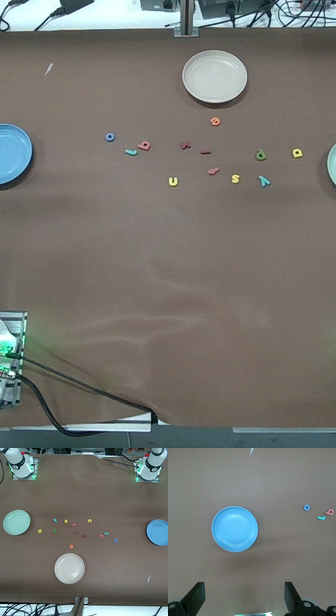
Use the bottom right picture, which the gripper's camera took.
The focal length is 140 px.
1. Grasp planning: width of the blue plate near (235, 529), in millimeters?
Close to 199 mm.
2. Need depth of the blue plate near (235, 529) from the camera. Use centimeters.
About 59.6 cm from the camera.
